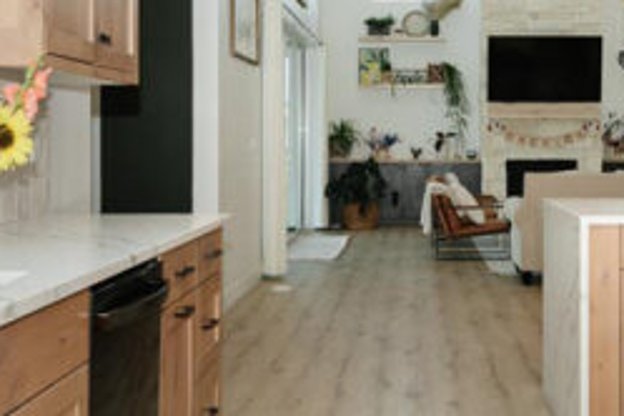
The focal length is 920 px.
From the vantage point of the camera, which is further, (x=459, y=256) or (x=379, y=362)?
(x=459, y=256)

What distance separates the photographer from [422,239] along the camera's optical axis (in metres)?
9.87

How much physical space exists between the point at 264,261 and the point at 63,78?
430cm

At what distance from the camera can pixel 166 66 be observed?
631 cm

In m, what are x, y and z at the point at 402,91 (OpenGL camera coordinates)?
(1.11, 1.44, -11.22)

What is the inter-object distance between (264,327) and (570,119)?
6.16m

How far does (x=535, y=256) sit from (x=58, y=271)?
17.3ft

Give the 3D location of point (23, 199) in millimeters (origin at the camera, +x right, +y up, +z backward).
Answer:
(-951, 39, -3271)

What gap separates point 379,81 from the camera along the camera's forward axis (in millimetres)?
11114

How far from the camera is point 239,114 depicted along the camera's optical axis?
6475 mm

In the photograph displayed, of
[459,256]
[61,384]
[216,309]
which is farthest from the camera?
[459,256]

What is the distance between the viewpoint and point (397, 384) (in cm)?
442

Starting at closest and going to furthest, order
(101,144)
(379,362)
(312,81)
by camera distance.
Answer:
(379,362), (101,144), (312,81)

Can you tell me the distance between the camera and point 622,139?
1089 centimetres

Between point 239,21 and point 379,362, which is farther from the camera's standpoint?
point 239,21

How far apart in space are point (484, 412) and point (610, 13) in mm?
8187

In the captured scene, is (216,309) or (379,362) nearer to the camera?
(216,309)

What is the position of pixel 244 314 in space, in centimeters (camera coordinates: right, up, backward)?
(-41, -67, -611)

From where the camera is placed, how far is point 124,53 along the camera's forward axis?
295 cm

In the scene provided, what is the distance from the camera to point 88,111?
385 centimetres

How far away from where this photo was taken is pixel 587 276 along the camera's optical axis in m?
3.27

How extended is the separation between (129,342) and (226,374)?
2.43 m

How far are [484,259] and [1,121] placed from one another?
646 cm
